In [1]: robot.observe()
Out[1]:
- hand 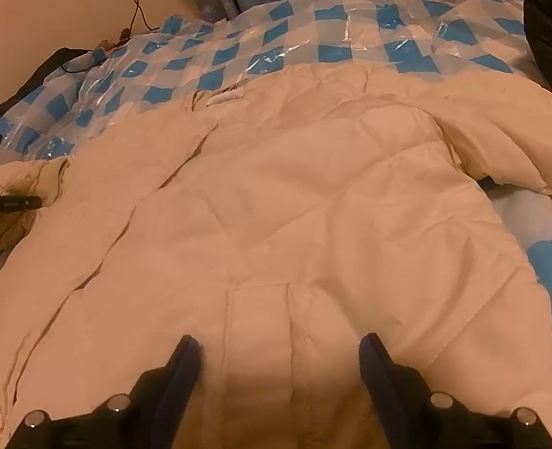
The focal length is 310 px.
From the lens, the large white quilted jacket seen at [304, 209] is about 0.157m away.
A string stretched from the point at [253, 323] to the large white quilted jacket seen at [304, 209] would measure 0.065m.
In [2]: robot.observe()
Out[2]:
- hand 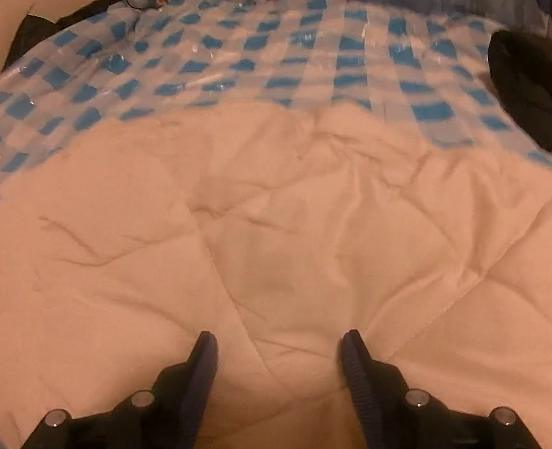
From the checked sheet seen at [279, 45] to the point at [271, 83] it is 0.199m.
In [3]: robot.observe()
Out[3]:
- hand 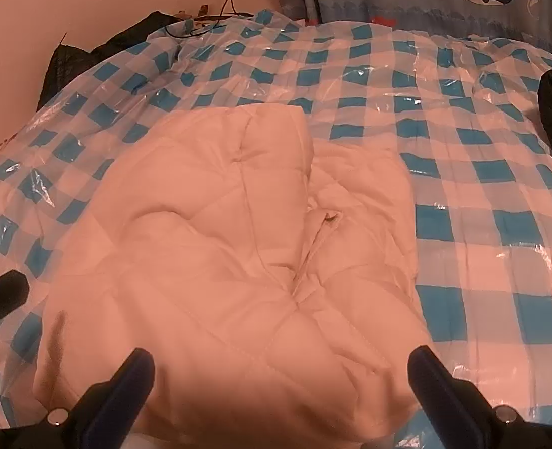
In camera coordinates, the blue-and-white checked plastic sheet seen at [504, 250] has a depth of 0.255m.
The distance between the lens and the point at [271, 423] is 0.113m.
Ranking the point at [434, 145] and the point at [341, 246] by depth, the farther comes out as the point at [434, 145].
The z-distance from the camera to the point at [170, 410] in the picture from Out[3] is 0.118m.
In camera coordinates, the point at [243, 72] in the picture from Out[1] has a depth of 0.453m.
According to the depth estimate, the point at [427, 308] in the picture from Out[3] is 0.238m from the camera.
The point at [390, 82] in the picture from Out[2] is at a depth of 0.448m.
